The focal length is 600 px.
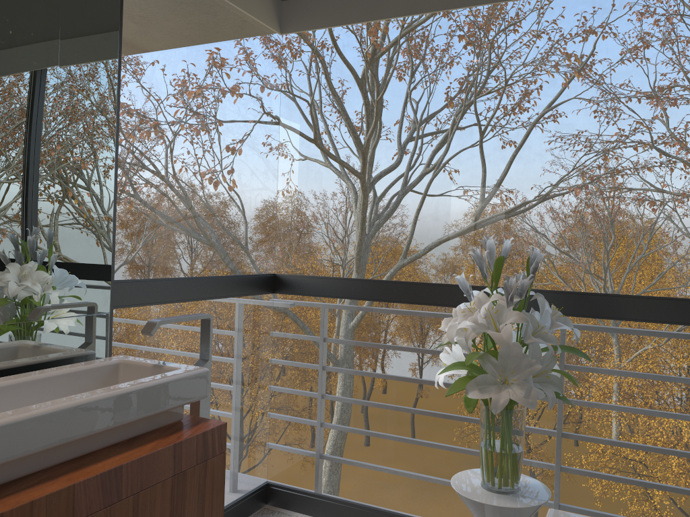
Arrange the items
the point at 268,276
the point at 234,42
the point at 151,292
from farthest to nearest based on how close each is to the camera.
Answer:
the point at 234,42 → the point at 268,276 → the point at 151,292

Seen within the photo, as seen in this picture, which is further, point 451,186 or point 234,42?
point 234,42

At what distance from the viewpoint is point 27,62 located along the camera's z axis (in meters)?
1.59

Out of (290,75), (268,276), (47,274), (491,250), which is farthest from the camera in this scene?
(290,75)

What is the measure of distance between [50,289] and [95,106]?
571 millimetres

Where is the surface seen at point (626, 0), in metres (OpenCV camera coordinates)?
(1.93, -1.73, 4.09)

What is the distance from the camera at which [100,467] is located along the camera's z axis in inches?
52.2

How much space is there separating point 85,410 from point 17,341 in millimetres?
433

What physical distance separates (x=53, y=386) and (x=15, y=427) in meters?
0.42

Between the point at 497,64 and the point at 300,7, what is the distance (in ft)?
41.9

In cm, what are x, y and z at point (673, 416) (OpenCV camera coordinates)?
(263, 131, 478)

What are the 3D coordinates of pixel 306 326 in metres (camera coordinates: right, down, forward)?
(-0.99, 1.90, 15.26)

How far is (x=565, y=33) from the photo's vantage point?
14.2 feet

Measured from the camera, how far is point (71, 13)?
5.66 ft

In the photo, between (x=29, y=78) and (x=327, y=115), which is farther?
(x=327, y=115)

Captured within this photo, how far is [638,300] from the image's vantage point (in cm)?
212

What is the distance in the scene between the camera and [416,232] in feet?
15.8

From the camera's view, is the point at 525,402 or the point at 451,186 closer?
the point at 525,402

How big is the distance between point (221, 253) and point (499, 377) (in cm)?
1310

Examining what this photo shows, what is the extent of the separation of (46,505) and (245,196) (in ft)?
13.4

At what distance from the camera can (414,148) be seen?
15.7 m

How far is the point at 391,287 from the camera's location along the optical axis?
8.30 feet

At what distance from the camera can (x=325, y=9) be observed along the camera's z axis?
263 cm
